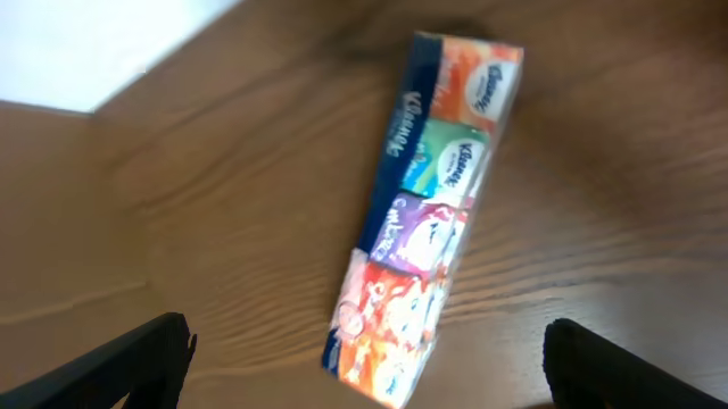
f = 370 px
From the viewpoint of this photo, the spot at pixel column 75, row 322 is 36 centimeters away.
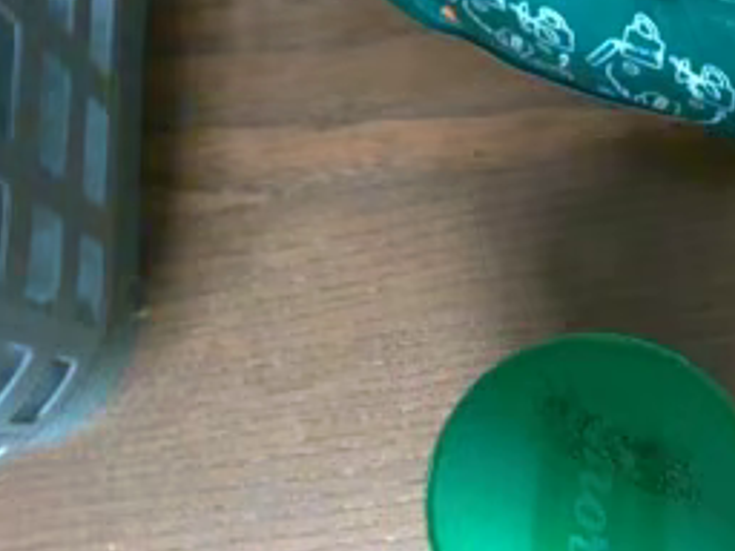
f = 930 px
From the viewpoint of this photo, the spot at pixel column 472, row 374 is 27 centimeters away.
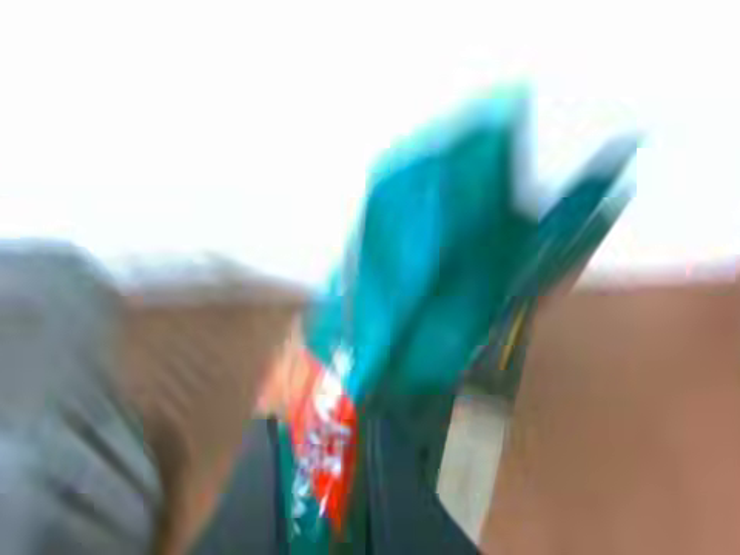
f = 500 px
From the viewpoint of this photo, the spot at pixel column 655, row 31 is 40 centimeters away.
